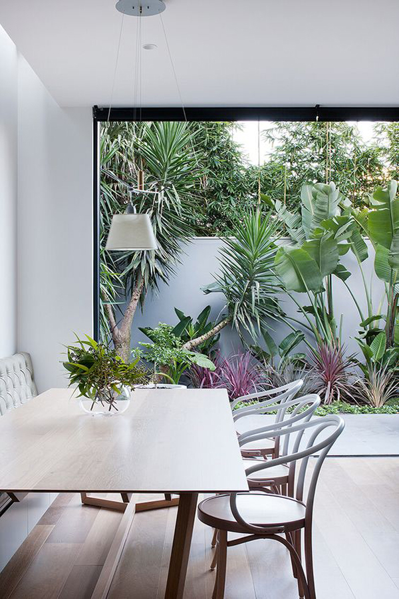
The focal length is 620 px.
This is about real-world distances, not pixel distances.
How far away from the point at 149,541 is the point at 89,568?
1.38 feet

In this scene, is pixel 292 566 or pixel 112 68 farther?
pixel 112 68

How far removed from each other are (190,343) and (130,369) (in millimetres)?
4001

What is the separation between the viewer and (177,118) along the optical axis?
197 inches

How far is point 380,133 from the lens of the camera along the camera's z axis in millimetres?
8500

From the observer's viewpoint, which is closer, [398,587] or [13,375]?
[398,587]

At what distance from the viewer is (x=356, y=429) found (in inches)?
230

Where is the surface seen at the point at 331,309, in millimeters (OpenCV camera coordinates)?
(1478, 115, 6957)

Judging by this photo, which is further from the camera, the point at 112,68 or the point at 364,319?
the point at 364,319

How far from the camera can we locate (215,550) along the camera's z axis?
3.02 metres

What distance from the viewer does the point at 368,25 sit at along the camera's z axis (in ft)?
11.2

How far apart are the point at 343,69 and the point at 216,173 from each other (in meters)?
4.57

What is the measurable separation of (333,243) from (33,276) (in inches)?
114

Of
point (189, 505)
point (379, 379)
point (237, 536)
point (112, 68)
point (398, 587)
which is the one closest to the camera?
point (189, 505)

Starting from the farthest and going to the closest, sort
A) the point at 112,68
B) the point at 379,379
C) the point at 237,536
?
the point at 379,379
the point at 112,68
the point at 237,536

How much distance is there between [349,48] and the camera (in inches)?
146

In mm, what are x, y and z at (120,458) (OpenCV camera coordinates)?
(-275, 554, 2168)

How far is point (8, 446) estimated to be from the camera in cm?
230

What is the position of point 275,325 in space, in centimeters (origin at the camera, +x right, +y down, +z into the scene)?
(90, 31, 733)

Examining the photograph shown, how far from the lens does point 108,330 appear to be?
6.43 m

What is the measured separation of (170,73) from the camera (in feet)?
13.7

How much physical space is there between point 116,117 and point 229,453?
11.4 ft

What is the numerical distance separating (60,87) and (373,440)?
12.8ft
